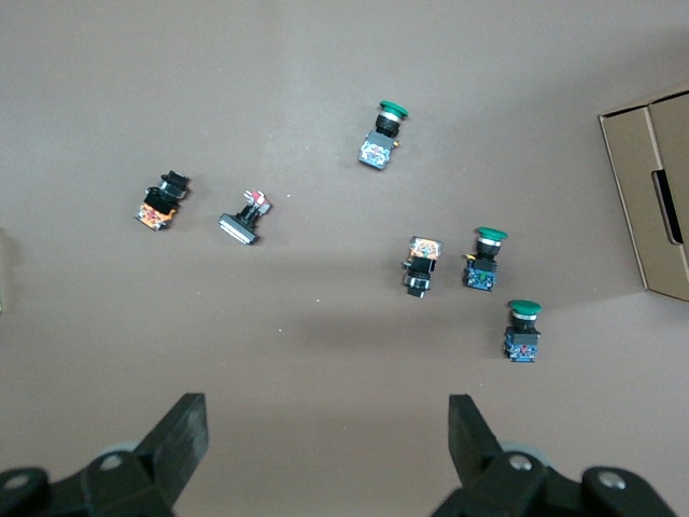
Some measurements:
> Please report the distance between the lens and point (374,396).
around 57.7cm
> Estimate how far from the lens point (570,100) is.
around 51.9cm
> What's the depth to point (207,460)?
around 59.3cm
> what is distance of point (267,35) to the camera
around 51.2cm
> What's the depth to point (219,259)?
around 55.2cm
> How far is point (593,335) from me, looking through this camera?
around 56.2cm
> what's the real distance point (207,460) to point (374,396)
around 25.8cm
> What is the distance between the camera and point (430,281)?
around 55.3cm
